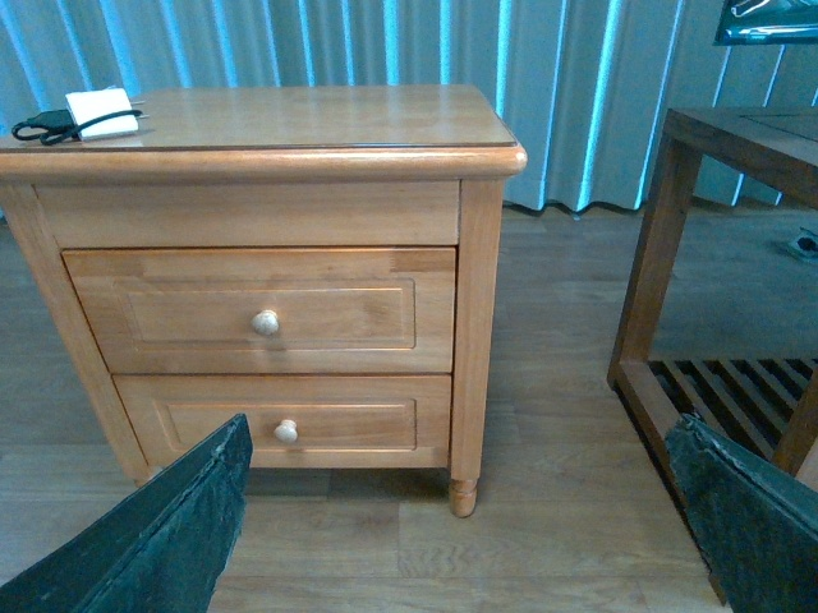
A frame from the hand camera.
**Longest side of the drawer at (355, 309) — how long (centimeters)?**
about 36.5 centimetres

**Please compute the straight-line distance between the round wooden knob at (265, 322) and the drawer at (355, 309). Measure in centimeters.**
about 8.8 centimetres

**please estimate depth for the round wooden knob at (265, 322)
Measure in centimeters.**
about 48.8 centimetres

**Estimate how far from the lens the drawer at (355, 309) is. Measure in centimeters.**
about 49.9 centimetres

